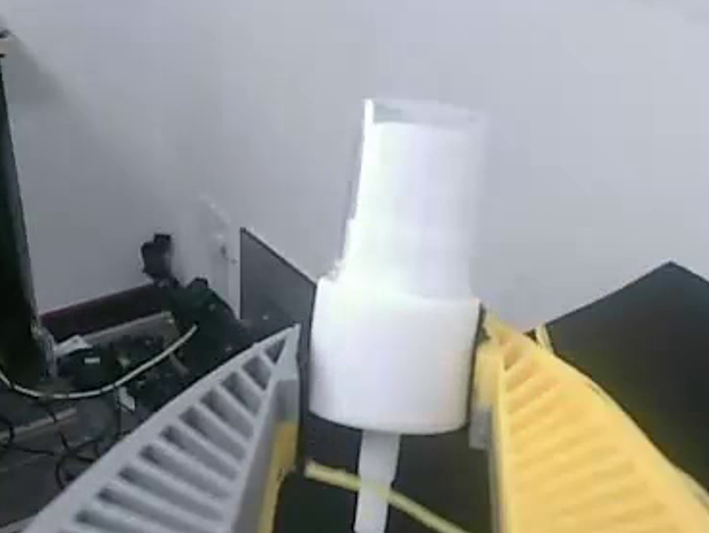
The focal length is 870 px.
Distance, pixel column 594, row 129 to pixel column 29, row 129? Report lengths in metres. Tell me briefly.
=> Estimated: 1.19 metres.
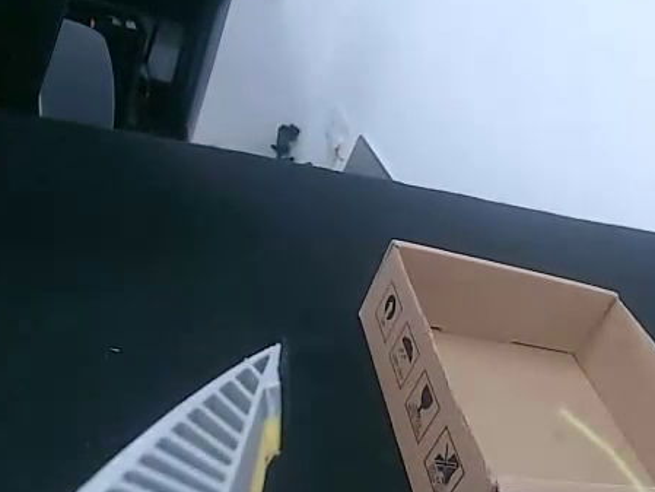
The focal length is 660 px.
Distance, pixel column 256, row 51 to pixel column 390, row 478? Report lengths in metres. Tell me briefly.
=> Estimated: 1.64 metres.
